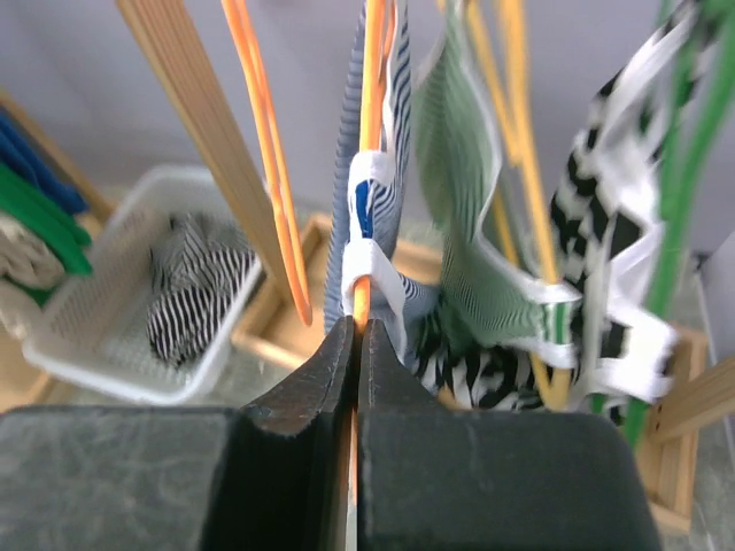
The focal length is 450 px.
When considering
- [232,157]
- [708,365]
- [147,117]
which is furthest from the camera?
[147,117]

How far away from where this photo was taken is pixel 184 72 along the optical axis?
1.205 feet

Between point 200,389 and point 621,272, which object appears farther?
point 200,389

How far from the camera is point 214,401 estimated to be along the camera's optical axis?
2.043ft

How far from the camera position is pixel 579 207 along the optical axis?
357mm

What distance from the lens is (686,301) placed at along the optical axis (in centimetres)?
64.0

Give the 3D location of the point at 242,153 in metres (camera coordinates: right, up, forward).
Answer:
(-0.140, 0.126, 0.470)

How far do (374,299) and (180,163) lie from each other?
729 millimetres

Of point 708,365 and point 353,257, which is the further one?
point 708,365

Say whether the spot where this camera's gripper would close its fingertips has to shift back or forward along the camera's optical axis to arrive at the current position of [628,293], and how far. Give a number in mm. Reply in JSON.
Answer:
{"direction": "forward", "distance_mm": 115}

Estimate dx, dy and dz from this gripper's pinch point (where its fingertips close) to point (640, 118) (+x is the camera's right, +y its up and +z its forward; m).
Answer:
(0.173, 0.117, 0.134)

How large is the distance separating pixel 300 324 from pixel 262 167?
0.267 m

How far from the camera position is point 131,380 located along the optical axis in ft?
1.876

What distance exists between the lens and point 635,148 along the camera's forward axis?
0.296 m

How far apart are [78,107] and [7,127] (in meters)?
0.251

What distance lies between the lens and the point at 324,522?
0.224 ft

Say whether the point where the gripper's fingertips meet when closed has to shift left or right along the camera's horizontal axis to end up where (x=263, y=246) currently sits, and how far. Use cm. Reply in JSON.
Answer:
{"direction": "left", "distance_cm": 13.7}

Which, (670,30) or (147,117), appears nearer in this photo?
(670,30)

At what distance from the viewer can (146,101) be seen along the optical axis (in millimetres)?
669

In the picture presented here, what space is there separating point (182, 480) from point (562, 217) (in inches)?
16.06

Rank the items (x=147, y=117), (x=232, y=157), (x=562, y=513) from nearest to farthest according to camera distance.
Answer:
1. (x=562, y=513)
2. (x=232, y=157)
3. (x=147, y=117)

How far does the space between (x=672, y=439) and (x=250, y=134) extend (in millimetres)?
685

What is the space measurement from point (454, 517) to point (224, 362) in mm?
638

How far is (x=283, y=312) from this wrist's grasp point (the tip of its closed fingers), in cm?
55.3

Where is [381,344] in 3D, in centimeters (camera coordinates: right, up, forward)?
(0.1, -1.8, 11.6)

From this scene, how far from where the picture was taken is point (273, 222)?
57.9 cm

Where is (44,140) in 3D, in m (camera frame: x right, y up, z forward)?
(-0.474, 0.190, 0.636)
